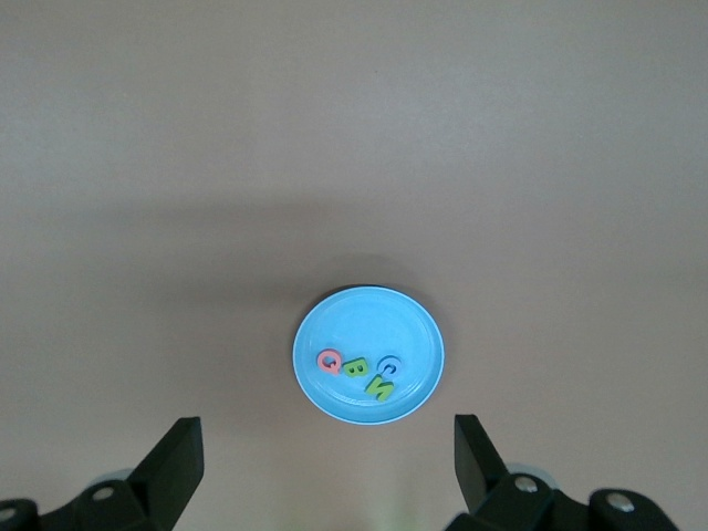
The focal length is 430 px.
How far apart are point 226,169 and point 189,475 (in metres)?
0.44

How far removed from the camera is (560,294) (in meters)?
0.56

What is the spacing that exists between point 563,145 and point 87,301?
2.113 ft

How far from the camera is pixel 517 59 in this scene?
49.2cm

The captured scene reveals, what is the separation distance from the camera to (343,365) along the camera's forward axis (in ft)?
1.91

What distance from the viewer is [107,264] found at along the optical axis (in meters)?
0.56

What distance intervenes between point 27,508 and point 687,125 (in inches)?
26.19

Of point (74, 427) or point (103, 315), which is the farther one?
point (74, 427)

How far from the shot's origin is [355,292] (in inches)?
21.65

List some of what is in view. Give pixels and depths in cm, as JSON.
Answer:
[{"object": "blue plate", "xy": [331, 394], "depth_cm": 59.2}]

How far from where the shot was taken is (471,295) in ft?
1.85

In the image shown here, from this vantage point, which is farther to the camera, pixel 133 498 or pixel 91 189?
pixel 91 189

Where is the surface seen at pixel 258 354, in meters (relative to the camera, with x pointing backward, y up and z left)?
(-0.588, -0.120, 0.135)

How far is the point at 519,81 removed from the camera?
498mm

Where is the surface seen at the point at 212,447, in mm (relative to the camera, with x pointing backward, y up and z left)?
(-626, -265, 211)

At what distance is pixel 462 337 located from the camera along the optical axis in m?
0.58

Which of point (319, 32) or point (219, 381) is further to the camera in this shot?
point (219, 381)

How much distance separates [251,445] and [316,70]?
518 mm
